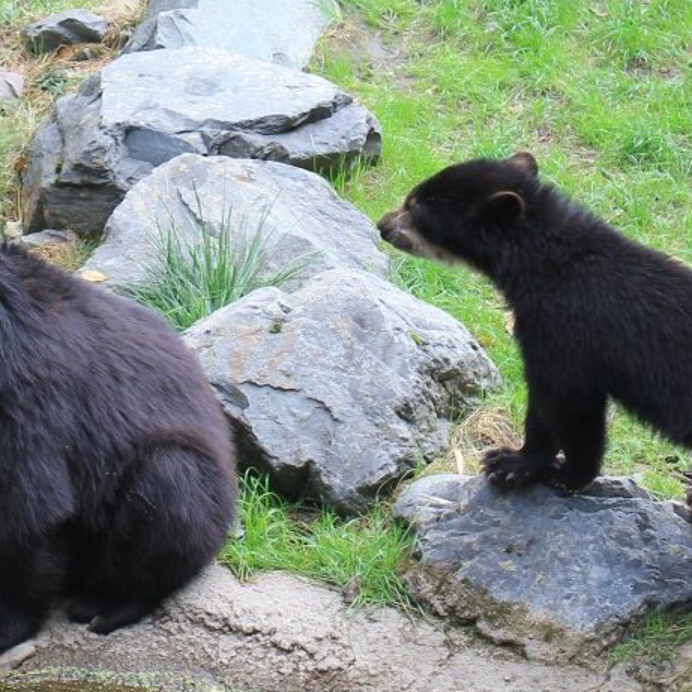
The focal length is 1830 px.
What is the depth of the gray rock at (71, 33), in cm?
804.7
